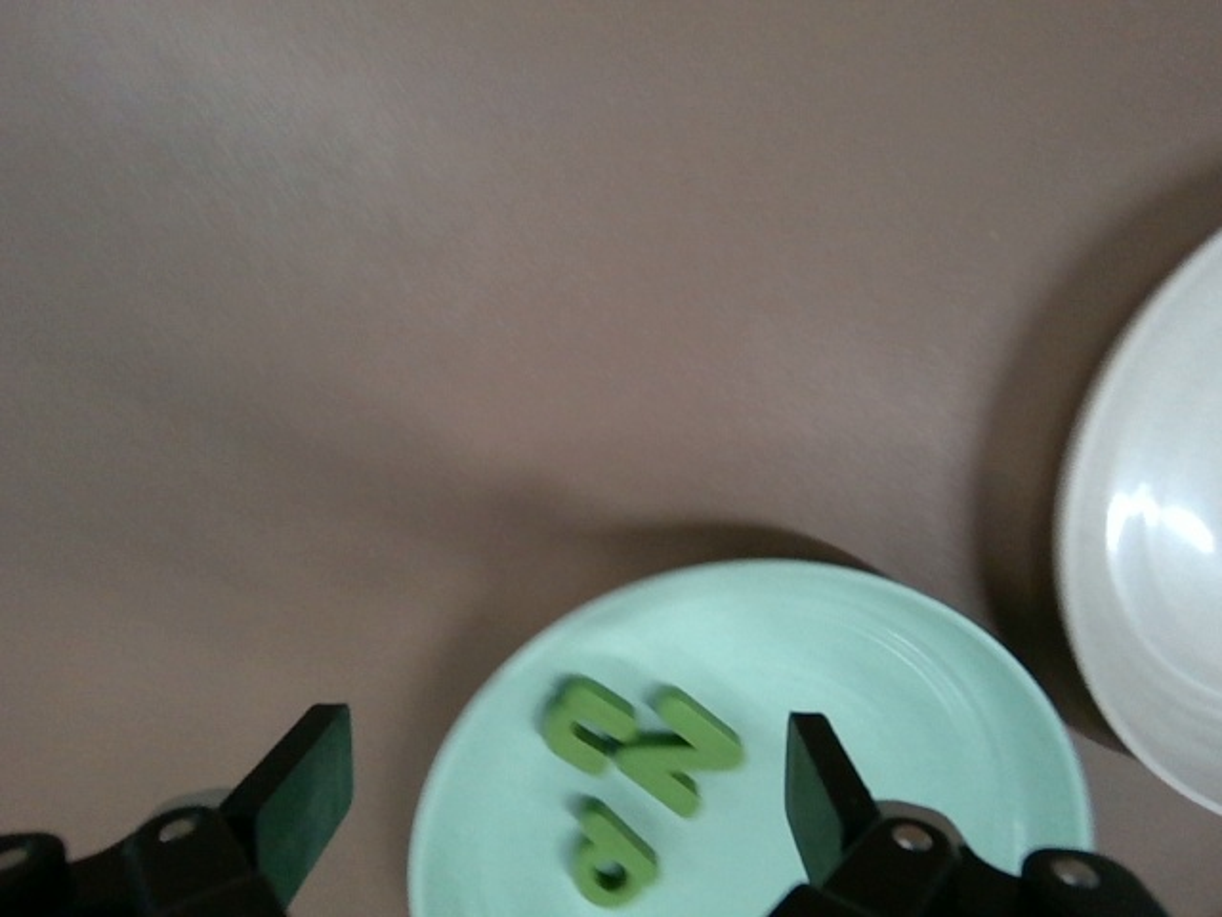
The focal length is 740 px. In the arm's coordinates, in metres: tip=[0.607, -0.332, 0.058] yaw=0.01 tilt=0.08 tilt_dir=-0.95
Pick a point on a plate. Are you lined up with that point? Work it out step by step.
Plate: pixel (898, 669)
Going straight down, the gripper lands at: (573, 653)
Error right in the picture ≈ 0.097 m
Error up in the picture ≈ -0.009 m
Picture right, in the arm's axes = (cos(yaw), sin(yaw)) = (cos(0.01), sin(0.01)) = (1.000, 0.010)
Picture up, in the arm's axes = (-sin(yaw), cos(yaw)) = (-0.010, 1.000)
Move = error right · picture right + error up · picture up = 0.097 · (1.000, 0.010) + (-0.009) · (-0.010, 1.000) = (0.097, -0.008) m
New position = tip + move = (0.607, -0.332) + (0.097, -0.008) = (0.704, -0.340) m
Length of the move = √(0.097² + (-0.008)²) = 0.097 m
Lined up (within 0.02 m)? 0.097 ≥ 0.02, so no
